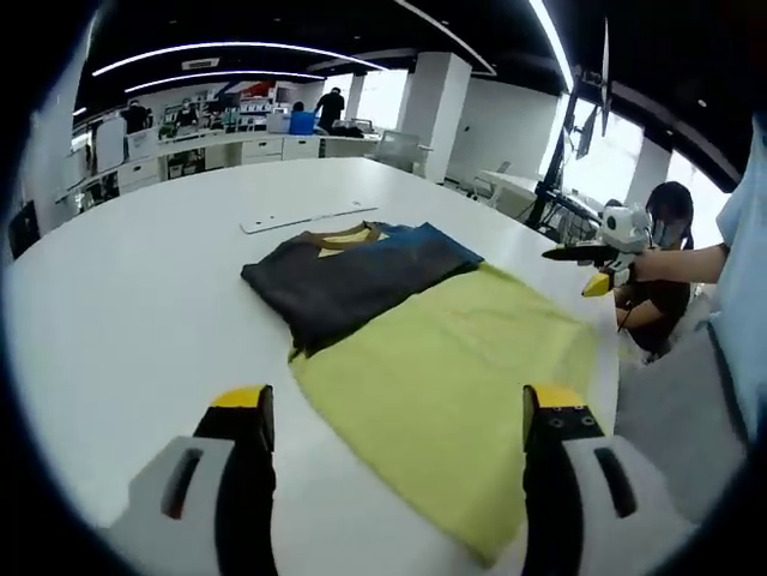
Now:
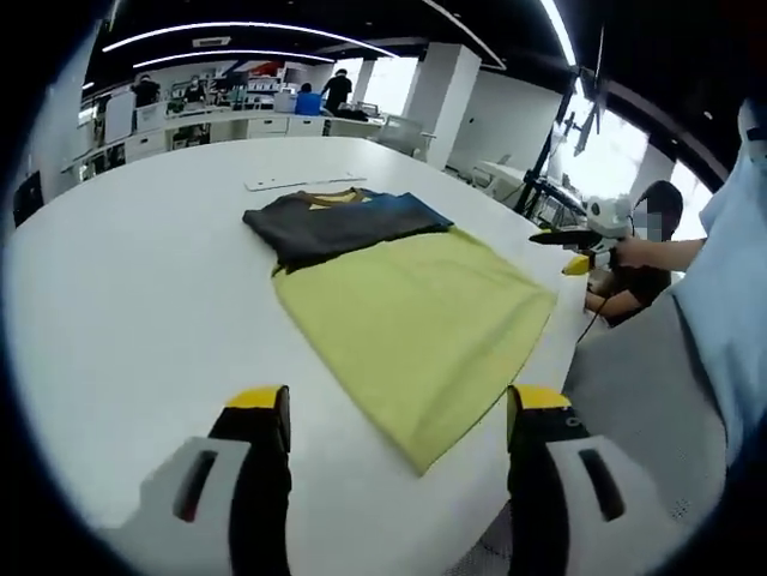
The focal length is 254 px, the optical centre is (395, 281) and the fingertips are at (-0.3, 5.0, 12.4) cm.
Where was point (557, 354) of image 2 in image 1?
[604, 398]
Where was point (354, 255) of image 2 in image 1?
[381, 317]
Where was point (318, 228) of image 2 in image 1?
[333, 285]
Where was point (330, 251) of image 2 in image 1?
[353, 319]
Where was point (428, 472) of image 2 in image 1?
[495, 565]
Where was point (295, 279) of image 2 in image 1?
[317, 362]
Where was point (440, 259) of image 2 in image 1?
[474, 305]
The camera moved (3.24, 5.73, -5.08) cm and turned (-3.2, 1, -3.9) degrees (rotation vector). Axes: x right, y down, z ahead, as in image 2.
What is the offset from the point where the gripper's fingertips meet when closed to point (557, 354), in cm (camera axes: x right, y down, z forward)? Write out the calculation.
In image 1: (604, 398)
Lens distortion: too large to triangulate
Estimated depth ≈ 27.4 cm
Right of the camera ≈ 21.4 cm
Down from the camera ≈ 9.6 cm
From the fingertips = (right, down, depth) − fingertips = (21.4, 9.6, 27.4) − (-0.3, 5.0, 12.4) = (21.7, 4.6, 15.0) cm
Is that point where the fingertips would close? no
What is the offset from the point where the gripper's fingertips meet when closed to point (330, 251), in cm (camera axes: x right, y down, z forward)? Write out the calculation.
In image 1: (353, 319)
Lens distortion: small
With the camera's turn undone = (353, 319) rotated by (3.2, -1, 3.9) degrees = (347, 302)
Disparity in y = 302 − 251 = 51 px
Pixels from centre = 302 − 281 = 21 px
Depth = (focal length × move down − pixels from centre × move ahead) / disparity = (254 × 5.73 − 21 × (-5.08)) / 51 = (1455.42 − (-106.68)) / 51 = 1562.1 / 51 = 30.6 cm
Right of the camera ≈ -8.1 cm
Down from the camera ≈ -3.8 cm
From the fingertips = (right, down, depth) − fingertips = (-8.1, -3.8, 30.6) − (-0.3, 5.0, 12.4) = (-7.8, -8.8, 18.2) cm
Is that point where the fingertips would close? no
